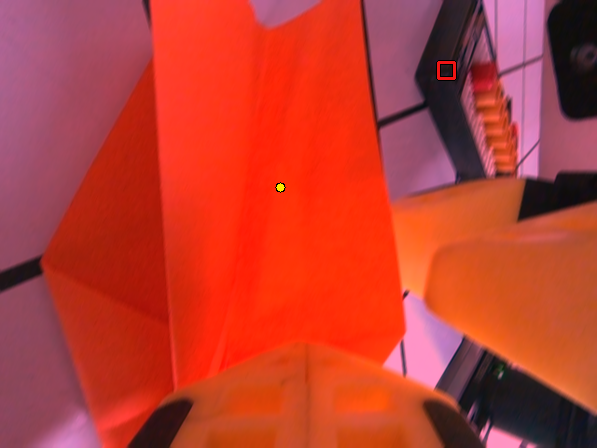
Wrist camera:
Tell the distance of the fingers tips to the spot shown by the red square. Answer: 0.170 m.
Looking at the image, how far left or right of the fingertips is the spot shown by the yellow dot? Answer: Left 0.007 m.
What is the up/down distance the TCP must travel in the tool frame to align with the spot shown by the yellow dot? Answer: Up 0.032 m.
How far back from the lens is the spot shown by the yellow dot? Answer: 0.116 m.
